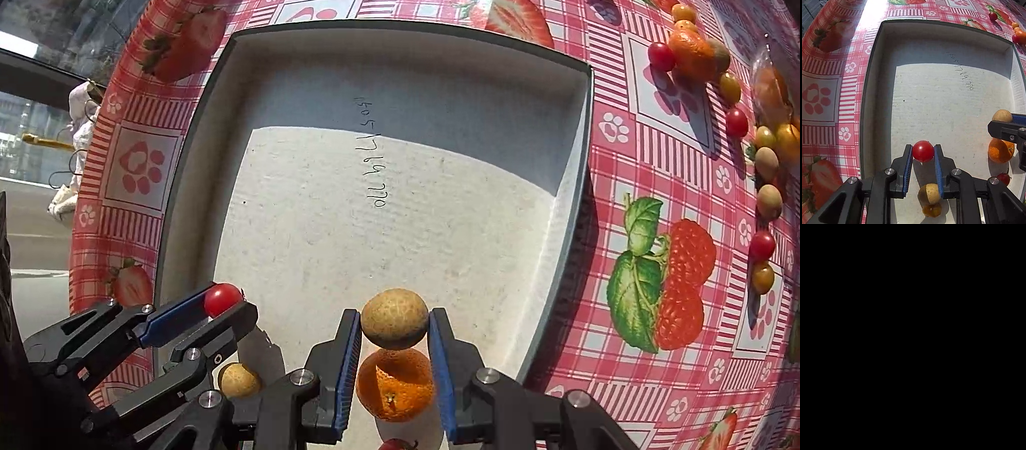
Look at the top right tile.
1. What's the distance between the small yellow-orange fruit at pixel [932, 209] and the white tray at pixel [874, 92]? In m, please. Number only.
0.150
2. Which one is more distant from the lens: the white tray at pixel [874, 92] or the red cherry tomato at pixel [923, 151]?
white tray
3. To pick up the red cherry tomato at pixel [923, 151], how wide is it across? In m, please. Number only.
0.020
